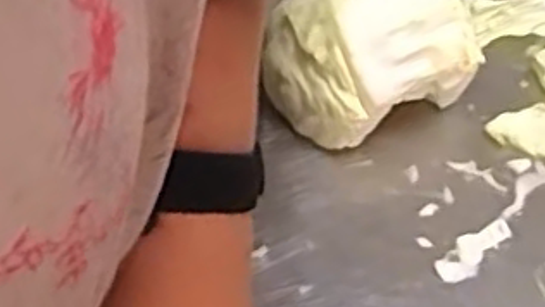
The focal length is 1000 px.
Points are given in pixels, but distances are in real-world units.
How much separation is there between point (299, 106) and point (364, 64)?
3.7 centimetres

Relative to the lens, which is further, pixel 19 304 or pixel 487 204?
pixel 487 204

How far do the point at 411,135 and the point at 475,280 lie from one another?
0.085 metres

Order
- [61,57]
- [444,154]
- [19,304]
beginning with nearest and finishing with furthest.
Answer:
[61,57], [19,304], [444,154]

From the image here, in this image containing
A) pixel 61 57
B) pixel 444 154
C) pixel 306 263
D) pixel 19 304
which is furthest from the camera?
pixel 444 154

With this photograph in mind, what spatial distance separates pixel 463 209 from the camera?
0.450 meters

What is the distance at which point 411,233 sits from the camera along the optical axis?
1.451ft

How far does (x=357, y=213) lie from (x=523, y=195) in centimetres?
7.5

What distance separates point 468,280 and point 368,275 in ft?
0.137

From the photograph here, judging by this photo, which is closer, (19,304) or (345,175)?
(19,304)

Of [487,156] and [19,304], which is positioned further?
[487,156]

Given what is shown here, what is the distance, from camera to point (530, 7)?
20.79 inches

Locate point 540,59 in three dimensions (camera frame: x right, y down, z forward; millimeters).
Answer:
(133, -47, 510)

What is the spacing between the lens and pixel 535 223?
448 millimetres

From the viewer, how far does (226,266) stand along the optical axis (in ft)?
1.118

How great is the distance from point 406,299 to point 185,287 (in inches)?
4.86

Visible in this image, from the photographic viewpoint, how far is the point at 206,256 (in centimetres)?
33.4

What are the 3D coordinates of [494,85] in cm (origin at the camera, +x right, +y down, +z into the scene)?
(11.0, -3.4, 50.7)

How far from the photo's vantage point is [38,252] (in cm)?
19.9

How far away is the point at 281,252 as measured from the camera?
1.431 ft

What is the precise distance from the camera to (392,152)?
0.469 m

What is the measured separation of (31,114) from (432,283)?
27.3cm

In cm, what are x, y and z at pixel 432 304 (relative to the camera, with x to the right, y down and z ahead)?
(6.6, 6.2, 41.8)
